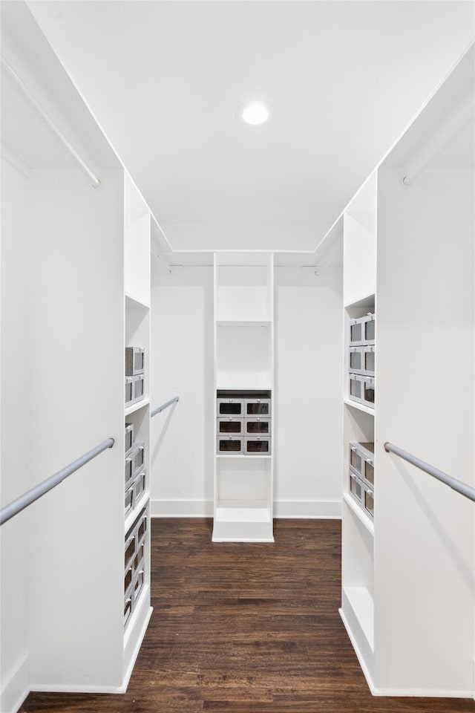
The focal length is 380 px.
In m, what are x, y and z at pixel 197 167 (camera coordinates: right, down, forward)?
(-0.25, -1.19, 2.38)

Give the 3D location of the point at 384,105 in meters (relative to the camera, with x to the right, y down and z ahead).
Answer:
(0.69, -1.17, 1.78)

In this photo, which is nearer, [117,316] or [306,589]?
[117,316]

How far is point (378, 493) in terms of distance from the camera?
5.08 feet

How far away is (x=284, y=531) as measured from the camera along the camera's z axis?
3.01 metres

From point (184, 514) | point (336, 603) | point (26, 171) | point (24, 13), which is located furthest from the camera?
point (184, 514)

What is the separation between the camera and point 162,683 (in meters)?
1.58

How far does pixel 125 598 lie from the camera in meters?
1.59

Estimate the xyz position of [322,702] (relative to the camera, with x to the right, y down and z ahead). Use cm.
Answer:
(34, 137, 150)

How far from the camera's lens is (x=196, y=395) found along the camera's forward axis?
10.8ft

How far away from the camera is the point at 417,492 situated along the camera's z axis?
1539mm

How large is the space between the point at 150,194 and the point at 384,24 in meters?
1.91

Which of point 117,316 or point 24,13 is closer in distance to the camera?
point 24,13

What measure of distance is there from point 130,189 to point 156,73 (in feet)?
1.52

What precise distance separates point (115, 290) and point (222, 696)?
5.54 ft

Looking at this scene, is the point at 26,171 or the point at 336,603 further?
the point at 336,603

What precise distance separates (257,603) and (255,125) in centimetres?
256

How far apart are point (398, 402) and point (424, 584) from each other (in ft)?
2.42

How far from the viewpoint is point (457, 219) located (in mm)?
1562

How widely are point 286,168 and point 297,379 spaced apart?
66.6 inches

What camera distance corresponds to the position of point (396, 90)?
5.48 feet

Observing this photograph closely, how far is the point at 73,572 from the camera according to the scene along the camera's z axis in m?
1.52

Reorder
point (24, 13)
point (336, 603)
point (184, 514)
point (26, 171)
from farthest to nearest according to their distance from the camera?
point (184, 514), point (336, 603), point (26, 171), point (24, 13)
